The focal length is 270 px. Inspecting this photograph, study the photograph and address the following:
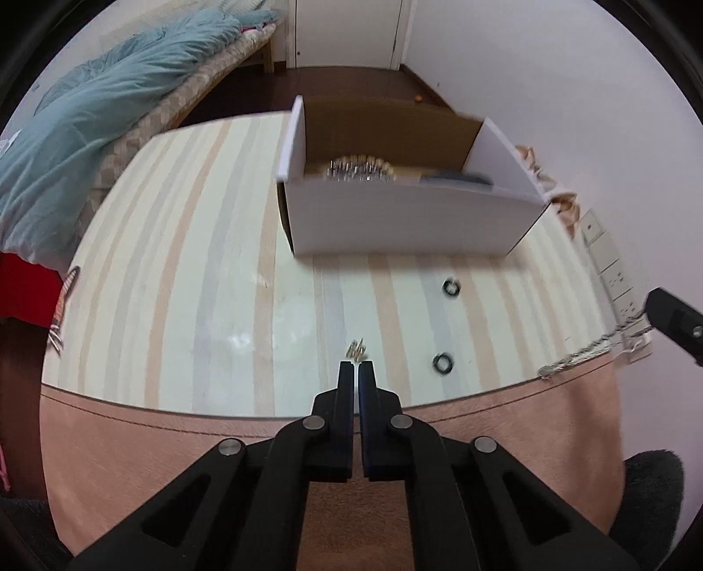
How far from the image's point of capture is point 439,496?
4.7cm

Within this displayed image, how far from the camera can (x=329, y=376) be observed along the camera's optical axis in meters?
0.155

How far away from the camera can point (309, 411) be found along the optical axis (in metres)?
0.144

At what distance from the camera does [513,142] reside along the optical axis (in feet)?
2.609

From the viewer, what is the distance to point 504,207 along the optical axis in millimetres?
151

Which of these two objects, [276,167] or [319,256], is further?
[276,167]

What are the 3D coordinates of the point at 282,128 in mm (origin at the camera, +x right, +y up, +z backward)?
(-85, 204, -271)

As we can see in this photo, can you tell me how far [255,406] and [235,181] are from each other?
0.662 ft

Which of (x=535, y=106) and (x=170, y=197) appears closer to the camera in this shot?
(x=170, y=197)

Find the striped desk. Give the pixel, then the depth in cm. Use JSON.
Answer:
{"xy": [176, 272], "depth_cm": 17.6}

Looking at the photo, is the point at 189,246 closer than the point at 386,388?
No

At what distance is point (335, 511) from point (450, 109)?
170.0 cm

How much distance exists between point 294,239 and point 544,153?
965 mm

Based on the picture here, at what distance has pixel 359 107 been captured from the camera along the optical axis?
19.0 cm

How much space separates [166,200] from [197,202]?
0.143 feet

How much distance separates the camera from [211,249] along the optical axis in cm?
18.7

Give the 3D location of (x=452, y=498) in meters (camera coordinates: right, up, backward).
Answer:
(0.023, -0.046, -0.046)

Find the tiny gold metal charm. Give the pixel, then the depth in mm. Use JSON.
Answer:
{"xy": [357, 349], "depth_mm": 163}

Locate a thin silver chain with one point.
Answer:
(585, 354)

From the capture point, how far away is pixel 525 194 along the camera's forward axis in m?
0.168
